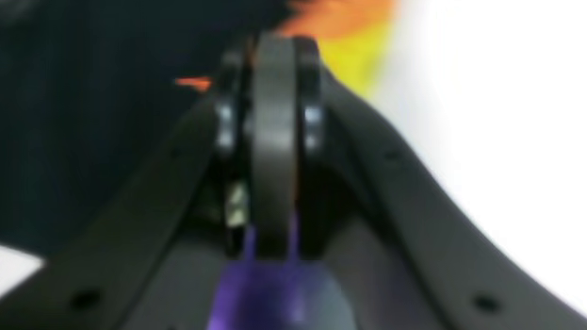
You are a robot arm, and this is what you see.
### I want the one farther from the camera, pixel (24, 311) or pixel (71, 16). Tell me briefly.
When pixel (24, 311) and pixel (71, 16) are compared by camera distance, the farther is pixel (71, 16).

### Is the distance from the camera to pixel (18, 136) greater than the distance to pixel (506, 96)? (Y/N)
Y.

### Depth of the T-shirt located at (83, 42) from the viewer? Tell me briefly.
Looking through the camera, the T-shirt located at (83, 42) is about 248 mm away.

